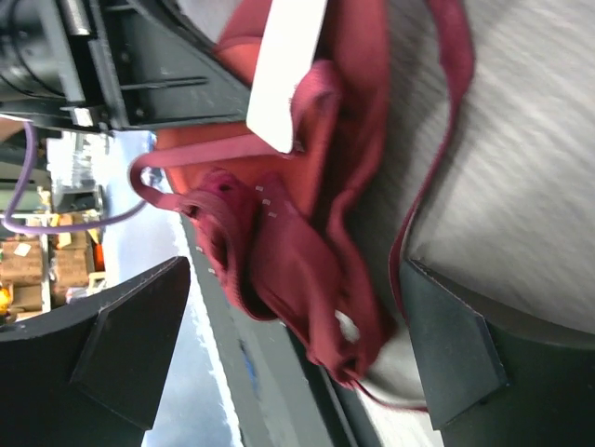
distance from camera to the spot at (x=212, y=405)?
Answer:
33.1 centimetres
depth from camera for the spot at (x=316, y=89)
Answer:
12.6 centimetres
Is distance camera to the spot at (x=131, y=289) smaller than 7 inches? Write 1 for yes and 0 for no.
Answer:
1
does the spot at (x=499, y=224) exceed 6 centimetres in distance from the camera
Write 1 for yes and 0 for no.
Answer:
1
